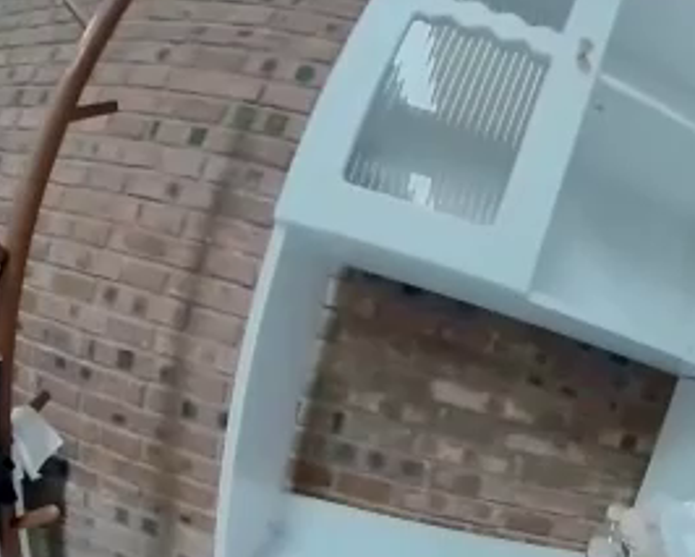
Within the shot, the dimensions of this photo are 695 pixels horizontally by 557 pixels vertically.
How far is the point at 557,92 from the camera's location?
0.440 meters

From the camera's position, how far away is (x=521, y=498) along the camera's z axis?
665mm

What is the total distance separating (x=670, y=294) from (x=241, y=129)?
0.912 m

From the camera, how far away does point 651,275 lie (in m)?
0.605

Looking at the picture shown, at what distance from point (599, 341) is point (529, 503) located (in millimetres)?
400

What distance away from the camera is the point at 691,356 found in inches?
14.83

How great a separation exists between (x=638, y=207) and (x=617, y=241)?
3.38 inches

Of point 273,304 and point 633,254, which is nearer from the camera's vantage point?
point 273,304

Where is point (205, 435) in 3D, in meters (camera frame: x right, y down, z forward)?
(-0.306, 0.298, 0.809)

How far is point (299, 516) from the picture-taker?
679 millimetres

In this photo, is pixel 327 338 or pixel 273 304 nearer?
pixel 273 304

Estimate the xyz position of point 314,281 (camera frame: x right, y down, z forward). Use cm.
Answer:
(-4.9, 0.4, 64.3)

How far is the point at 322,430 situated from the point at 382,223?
0.475m

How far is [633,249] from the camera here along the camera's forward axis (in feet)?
2.032

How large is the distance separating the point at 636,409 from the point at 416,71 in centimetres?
74.0

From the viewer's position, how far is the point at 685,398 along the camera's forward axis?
51.4 cm

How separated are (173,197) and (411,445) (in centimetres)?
69.7

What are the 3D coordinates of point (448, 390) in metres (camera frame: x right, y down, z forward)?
(0.184, 0.211, 0.724)

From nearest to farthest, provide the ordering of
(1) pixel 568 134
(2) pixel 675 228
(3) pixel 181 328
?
(1) pixel 568 134 → (2) pixel 675 228 → (3) pixel 181 328

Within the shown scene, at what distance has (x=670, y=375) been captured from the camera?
633 mm

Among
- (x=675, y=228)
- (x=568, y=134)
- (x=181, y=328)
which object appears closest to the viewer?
(x=568, y=134)

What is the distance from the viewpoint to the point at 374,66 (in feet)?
1.593

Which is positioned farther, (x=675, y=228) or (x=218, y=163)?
(x=218, y=163)
